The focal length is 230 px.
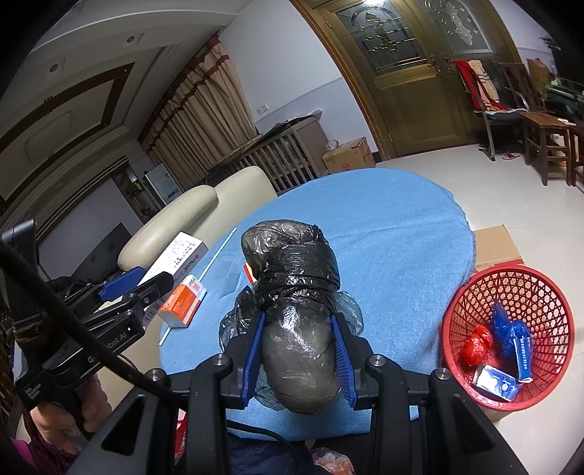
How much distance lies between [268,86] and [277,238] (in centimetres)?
314.0

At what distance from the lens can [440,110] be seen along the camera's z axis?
5.635 ft

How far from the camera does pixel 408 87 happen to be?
1.71 m

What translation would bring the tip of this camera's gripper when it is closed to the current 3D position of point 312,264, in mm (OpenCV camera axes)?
(9, -32, 2)

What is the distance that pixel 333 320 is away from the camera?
0.358ft

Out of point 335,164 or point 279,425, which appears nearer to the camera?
point 279,425

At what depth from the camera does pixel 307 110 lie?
2.40 metres

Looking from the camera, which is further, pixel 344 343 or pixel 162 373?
pixel 344 343

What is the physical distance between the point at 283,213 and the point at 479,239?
64.3cm

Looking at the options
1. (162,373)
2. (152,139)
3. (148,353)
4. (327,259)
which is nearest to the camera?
(162,373)

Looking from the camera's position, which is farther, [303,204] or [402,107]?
[402,107]

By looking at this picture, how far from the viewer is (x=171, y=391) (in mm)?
57

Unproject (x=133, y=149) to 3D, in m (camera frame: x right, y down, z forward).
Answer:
(-3.489, -2.339, 3.510)

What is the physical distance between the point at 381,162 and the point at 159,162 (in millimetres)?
4384

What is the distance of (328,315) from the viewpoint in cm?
11.4

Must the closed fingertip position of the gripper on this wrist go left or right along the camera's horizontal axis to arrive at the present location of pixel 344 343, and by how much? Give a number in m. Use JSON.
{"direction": "right", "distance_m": 0.019}

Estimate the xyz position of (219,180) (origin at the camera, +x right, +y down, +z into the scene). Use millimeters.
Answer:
(-1125, -1146, 3074)

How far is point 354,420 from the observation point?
0.681 ft

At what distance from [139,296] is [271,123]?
10.531 ft

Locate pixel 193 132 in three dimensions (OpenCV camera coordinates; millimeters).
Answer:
(-1753, -2155, 3160)

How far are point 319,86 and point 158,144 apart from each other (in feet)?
11.29

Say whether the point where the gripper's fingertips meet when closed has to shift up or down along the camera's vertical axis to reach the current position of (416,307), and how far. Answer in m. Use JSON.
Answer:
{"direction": "down", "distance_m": 0.031}

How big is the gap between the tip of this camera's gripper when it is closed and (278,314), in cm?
2.5

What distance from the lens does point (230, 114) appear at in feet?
9.10

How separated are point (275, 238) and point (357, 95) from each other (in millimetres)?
2707

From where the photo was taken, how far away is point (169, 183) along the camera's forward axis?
161.59 inches

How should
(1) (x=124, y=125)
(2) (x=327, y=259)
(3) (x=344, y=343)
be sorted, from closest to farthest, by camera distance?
(3) (x=344, y=343) → (2) (x=327, y=259) → (1) (x=124, y=125)
